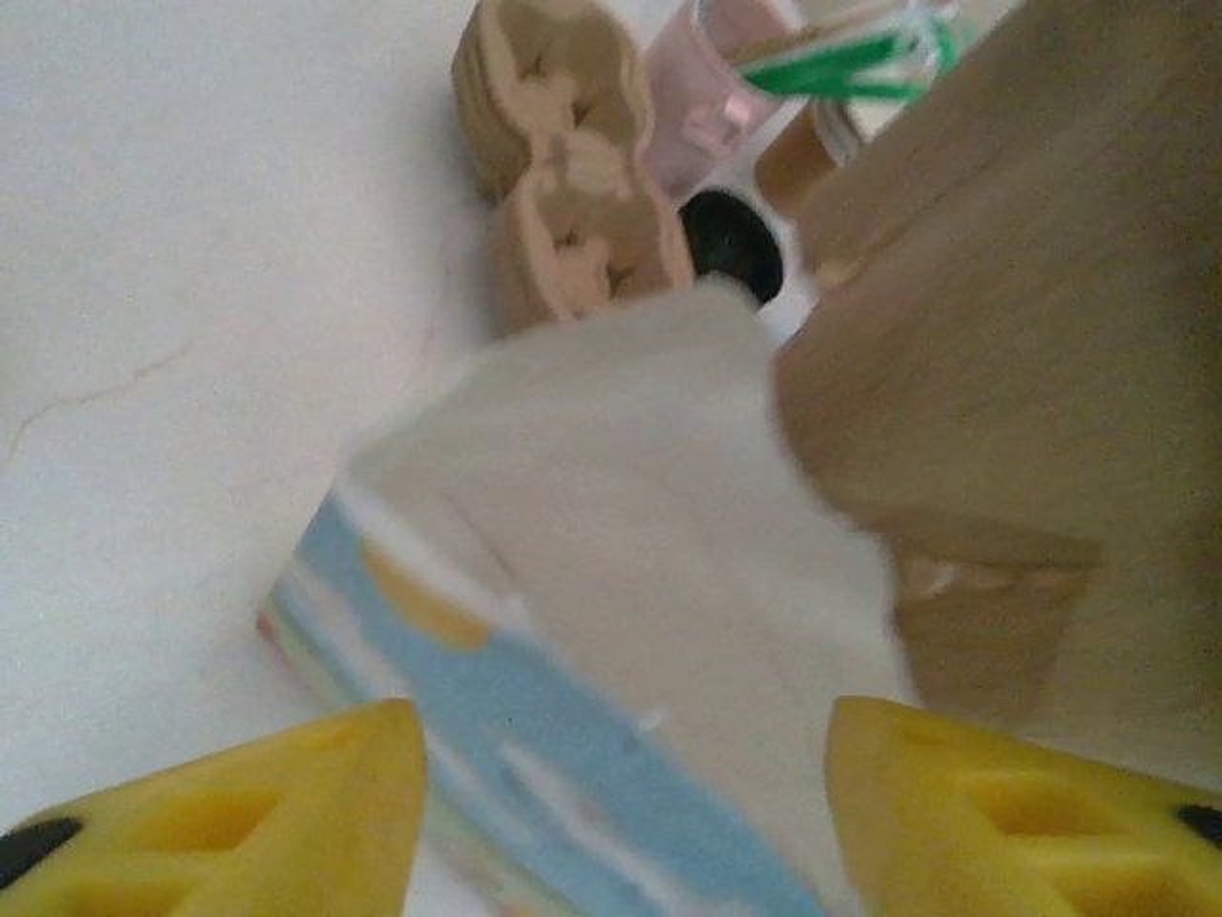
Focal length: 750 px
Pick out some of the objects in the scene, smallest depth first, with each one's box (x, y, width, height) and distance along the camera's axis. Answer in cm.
1. green plastic object: [739, 4, 233, 99]; 42.1 cm
2. pink mug: [643, 0, 146, 203]; 46.9 cm
3. brown jar: [754, 99, 111, 121]; 52.8 cm
4. black bowl: [680, 189, 105, 117]; 53.7 cm

